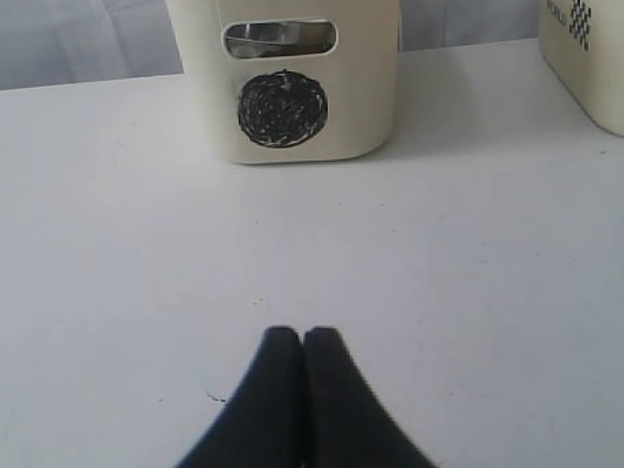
From point column 189, row 319, how far is the spot at column 295, row 50? Tell me briefly.
Answer: About 20.2 centimetres, straight-line.
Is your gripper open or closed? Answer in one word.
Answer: Closed
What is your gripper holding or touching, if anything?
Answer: My gripper isn't holding anything.
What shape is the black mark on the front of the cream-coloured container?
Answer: The black mark is round, like a scribbled, filled-in circle.
